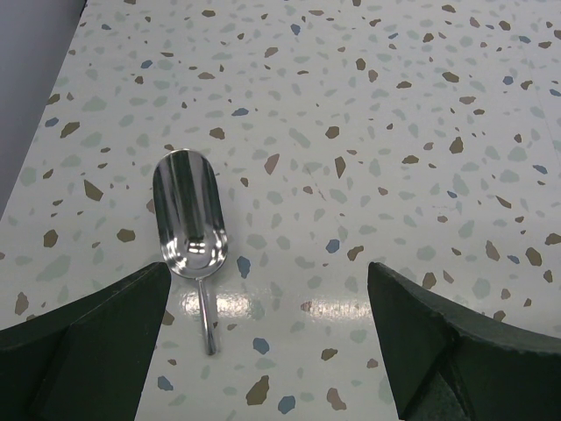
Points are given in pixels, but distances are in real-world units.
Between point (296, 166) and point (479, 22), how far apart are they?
13.36 inches

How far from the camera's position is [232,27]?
45.6cm

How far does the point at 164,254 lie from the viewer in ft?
0.961

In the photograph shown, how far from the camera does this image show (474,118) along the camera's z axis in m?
0.397

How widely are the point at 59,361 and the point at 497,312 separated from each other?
34.5 cm

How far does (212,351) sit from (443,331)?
0.253 meters

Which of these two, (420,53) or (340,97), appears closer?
(340,97)

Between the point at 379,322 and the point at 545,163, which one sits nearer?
the point at 379,322

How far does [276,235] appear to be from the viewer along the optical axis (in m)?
0.340

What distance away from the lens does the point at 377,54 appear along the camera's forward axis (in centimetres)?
43.7

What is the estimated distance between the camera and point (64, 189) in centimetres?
36.0

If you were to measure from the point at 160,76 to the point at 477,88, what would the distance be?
1.283ft

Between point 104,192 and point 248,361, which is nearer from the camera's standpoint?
point 248,361

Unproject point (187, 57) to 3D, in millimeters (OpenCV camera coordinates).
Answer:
(-127, -199, 435)

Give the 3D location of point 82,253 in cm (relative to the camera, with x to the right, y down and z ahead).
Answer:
(-20.0, 3.9, 33.3)

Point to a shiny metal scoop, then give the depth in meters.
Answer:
(188, 220), 0.294 meters

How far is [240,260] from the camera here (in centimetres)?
33.0

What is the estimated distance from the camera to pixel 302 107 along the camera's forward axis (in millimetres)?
403
